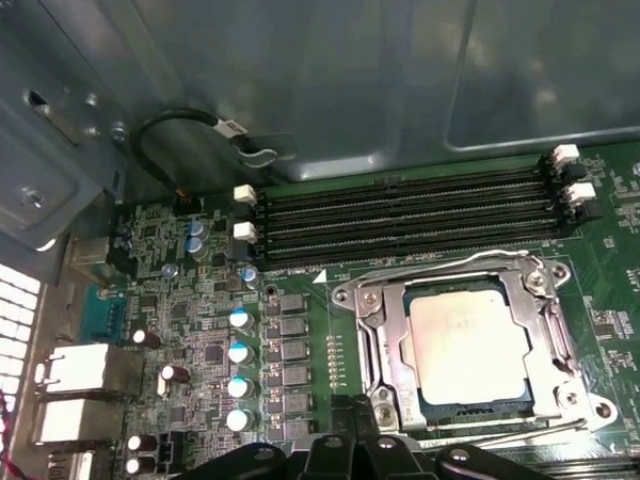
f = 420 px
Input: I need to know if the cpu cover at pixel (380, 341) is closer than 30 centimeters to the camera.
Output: Yes
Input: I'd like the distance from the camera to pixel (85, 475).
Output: Around 15.5 centimeters
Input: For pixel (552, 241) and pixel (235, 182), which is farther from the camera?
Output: Pixel (235, 182)
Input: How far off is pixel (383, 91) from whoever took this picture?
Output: Around 16.8 centimeters
